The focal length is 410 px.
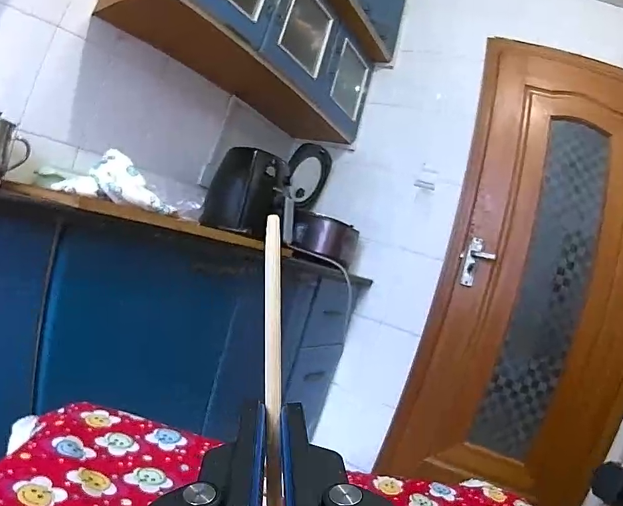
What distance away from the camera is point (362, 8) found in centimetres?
136.0

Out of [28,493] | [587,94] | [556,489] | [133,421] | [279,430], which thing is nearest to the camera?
[279,430]

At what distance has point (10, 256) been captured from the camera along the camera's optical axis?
17.42 inches

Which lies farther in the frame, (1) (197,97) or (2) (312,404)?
(2) (312,404)

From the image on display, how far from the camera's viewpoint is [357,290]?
161.9cm

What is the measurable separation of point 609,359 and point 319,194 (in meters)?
1.339

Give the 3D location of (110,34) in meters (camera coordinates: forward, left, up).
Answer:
(0.951, 0.546, 0.647)

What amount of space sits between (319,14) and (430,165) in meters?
0.711

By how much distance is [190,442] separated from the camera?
371 mm

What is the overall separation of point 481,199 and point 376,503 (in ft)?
5.009

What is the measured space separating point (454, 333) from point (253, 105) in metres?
1.136

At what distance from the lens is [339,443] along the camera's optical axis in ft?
5.088

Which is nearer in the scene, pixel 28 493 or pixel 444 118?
pixel 28 493

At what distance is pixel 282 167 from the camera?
4.197 ft

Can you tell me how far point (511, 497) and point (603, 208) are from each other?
4.150 feet

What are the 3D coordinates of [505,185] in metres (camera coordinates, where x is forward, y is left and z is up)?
(1.408, -0.727, 0.269)

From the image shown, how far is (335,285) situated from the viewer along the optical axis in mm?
1361

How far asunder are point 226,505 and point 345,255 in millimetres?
1450

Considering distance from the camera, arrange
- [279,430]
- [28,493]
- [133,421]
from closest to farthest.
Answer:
1. [279,430]
2. [28,493]
3. [133,421]

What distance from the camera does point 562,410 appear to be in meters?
1.205

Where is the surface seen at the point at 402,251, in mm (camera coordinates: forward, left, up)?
(1572, -355, 11)

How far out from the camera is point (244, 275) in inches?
36.32

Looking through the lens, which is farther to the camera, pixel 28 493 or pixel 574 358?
pixel 574 358
